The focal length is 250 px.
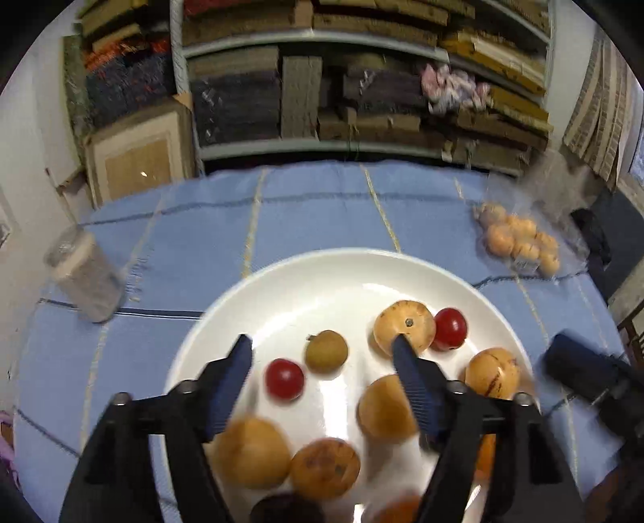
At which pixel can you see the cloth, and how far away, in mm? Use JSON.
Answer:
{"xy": [314, 209], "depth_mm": 297}

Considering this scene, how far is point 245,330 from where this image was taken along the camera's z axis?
0.544ft

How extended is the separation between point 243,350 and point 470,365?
0.149 meters

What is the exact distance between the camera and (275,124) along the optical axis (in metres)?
0.945

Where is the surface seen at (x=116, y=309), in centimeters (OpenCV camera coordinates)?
(-21.1, 3.6, 18.6)

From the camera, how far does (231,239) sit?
25.8cm

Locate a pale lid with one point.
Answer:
[75, 260]

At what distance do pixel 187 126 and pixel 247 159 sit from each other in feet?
1.143

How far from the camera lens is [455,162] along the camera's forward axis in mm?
1030

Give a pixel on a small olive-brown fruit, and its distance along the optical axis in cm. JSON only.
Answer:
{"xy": [327, 351], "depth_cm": 15.3}

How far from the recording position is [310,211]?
0.294 meters

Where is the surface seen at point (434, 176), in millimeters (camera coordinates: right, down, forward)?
(188, -166, 367)

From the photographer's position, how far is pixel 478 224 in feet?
0.974

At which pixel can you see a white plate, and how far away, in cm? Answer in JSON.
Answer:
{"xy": [322, 265], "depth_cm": 19.7}

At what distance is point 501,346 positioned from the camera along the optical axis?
0.522 ft

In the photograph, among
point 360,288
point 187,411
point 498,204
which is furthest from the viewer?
point 498,204

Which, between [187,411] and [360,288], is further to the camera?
[360,288]

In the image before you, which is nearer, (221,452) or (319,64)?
(221,452)

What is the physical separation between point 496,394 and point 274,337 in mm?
162

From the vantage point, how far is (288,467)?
0.326 ft

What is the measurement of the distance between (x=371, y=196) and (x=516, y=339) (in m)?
0.249
